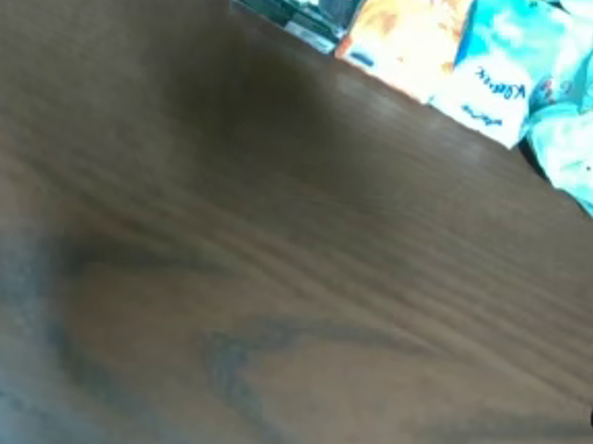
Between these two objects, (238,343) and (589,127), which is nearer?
(238,343)

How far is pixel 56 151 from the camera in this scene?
0.27 m

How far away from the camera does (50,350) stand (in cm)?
25.8

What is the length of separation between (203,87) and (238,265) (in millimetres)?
80

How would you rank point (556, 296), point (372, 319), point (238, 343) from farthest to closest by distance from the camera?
point (556, 296) > point (372, 319) > point (238, 343)

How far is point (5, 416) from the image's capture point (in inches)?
9.81

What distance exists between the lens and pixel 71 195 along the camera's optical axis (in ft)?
0.88

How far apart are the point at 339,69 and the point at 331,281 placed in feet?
0.33

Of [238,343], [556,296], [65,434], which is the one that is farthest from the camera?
[556,296]

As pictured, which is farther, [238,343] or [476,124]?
[476,124]

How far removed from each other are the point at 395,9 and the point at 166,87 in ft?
0.36

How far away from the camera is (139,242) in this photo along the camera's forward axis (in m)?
0.28

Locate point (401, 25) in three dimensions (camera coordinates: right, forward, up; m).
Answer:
(0.047, 0.301, 0.089)

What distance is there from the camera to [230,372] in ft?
0.92

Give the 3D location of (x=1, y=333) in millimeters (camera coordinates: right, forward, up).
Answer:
(-112, 253, -42)

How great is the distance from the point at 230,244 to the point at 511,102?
0.15 meters

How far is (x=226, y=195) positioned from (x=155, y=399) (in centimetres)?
8.9

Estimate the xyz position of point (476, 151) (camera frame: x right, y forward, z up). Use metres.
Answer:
(0.089, 0.338, 0.036)

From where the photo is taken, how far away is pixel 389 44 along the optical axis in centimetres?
30.2

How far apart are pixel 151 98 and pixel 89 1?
51mm

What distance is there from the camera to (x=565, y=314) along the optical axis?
0.34 meters

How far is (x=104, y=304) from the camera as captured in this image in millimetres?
267

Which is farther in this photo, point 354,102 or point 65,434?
point 354,102
